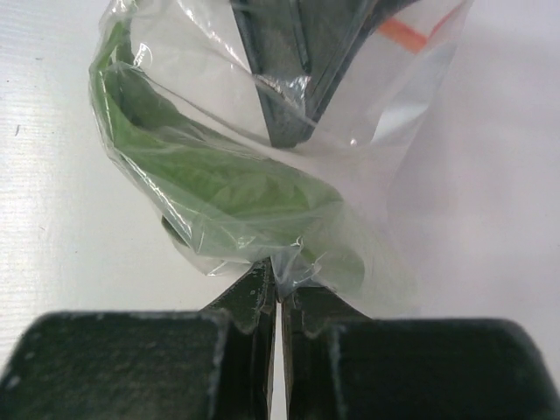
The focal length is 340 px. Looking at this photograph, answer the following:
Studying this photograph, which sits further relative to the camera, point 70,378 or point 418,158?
point 418,158

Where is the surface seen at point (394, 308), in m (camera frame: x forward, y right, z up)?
(0.315, 0.103, -0.091)

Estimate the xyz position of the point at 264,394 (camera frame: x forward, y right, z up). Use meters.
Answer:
(0.067, -0.004, -0.036)

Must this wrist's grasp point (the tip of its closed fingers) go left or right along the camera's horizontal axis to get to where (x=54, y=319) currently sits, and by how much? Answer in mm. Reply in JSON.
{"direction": "left", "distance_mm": 22}

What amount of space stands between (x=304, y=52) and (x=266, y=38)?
18 mm

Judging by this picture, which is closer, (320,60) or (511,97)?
(320,60)

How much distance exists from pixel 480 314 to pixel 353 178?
18.8cm

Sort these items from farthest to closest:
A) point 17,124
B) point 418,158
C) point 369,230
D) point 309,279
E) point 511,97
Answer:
point 511,97
point 418,158
point 369,230
point 17,124
point 309,279

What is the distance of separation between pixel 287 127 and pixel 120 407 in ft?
0.470

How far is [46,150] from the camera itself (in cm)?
24.8

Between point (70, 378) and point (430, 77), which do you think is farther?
point (430, 77)

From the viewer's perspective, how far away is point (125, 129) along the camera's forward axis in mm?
164

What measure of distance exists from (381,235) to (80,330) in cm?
30.7

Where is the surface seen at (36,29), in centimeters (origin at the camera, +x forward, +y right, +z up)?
(25.9, -18.9, 13.8)

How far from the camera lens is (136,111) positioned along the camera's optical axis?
16.9cm

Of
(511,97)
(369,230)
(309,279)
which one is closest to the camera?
(309,279)

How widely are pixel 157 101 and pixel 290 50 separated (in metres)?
0.074

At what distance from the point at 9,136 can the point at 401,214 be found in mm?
328

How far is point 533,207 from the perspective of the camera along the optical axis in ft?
1.271

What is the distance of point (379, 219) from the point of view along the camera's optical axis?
0.321 meters

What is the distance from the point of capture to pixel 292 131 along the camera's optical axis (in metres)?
0.160

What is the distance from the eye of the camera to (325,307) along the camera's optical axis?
0.081 metres

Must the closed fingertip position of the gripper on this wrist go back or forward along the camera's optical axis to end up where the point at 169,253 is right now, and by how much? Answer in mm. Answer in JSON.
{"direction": "forward", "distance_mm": 113}

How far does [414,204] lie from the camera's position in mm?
337

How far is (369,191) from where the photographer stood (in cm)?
33.2

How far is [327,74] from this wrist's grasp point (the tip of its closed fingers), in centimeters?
7.9

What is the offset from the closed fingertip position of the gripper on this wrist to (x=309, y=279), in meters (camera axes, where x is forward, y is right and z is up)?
(-0.049, 0.010, -0.004)
